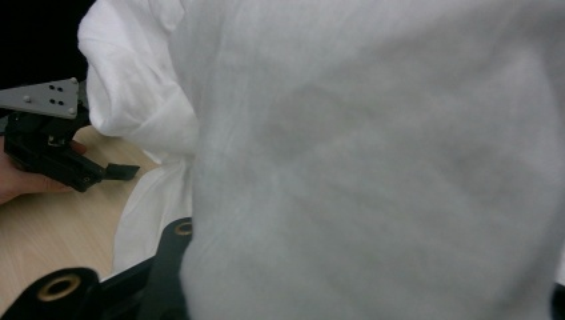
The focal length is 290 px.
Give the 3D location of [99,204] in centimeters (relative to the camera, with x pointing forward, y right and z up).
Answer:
(37.1, -23.5, -5.8)

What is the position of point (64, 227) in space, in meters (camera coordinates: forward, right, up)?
(0.354, -0.268, -0.084)

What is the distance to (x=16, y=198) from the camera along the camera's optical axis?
37.1 cm

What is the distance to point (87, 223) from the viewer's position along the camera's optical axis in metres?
0.36

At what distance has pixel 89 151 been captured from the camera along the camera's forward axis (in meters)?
0.42

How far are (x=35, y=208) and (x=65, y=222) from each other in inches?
1.89

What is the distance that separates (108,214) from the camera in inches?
14.38

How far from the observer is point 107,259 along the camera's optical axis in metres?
0.34

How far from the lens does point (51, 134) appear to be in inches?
12.51

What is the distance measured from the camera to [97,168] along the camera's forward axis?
1.130 feet

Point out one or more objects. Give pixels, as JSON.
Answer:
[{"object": "cloth", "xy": [373, 152]}]

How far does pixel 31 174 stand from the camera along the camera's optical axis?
0.33 metres
